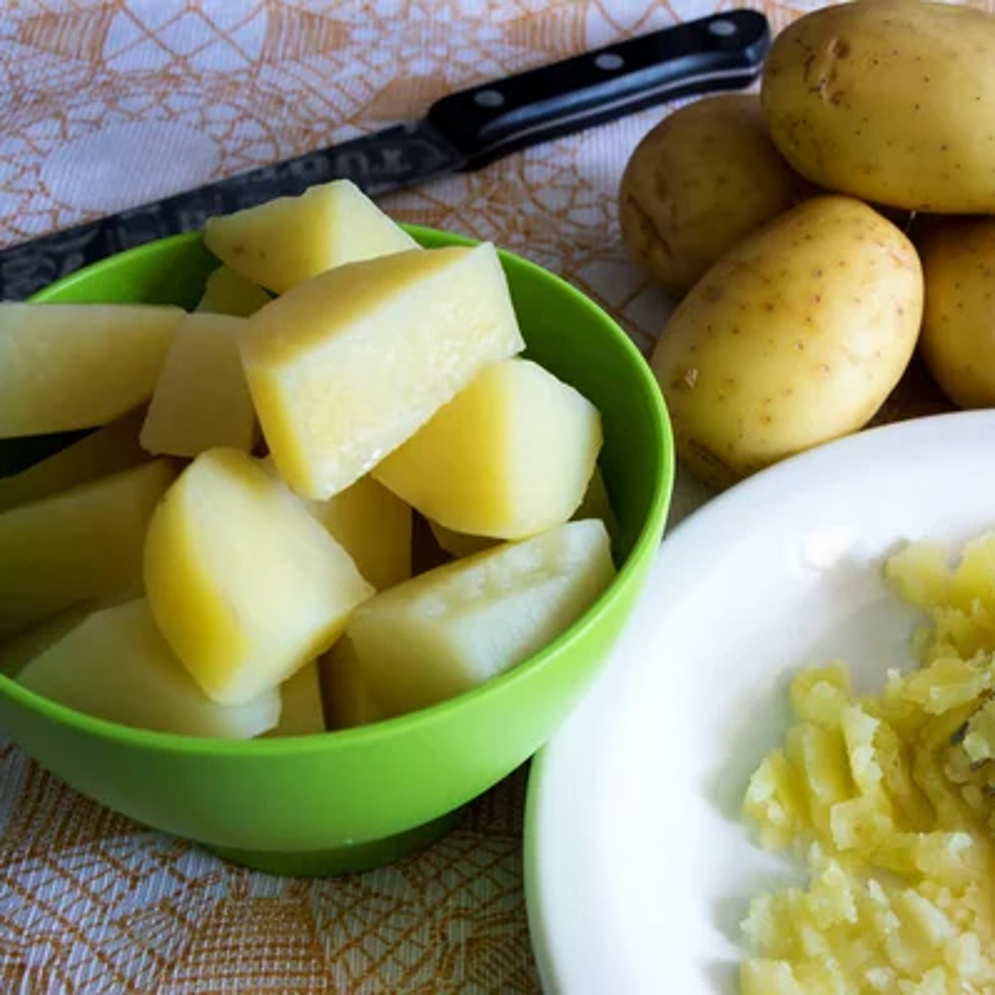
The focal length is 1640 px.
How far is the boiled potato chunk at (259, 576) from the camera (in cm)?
25.1
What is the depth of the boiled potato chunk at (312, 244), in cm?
29.9
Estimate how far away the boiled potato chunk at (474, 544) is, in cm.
30.0
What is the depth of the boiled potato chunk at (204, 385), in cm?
27.6
